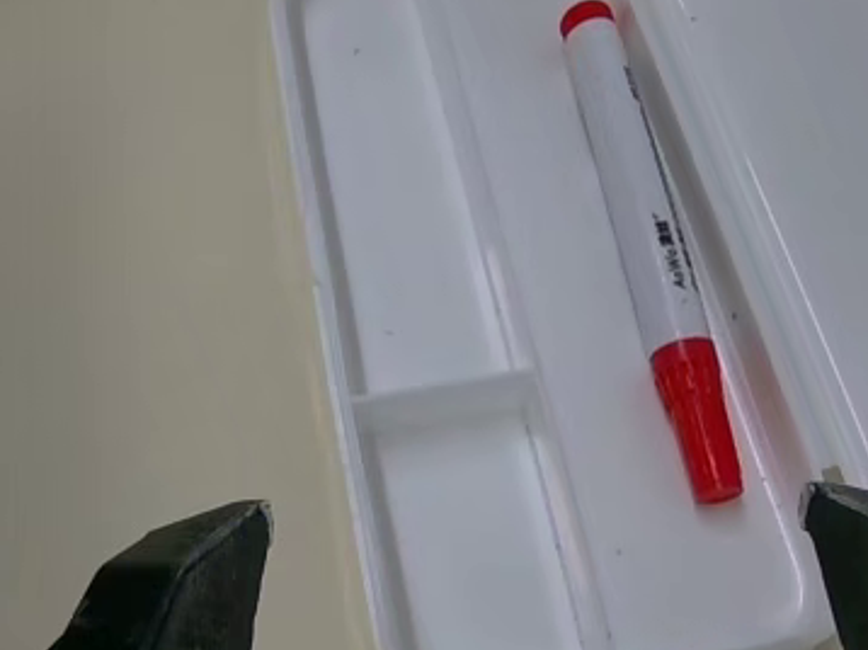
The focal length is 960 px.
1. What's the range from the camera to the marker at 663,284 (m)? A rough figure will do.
0.20m
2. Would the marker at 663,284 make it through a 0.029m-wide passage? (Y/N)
Y
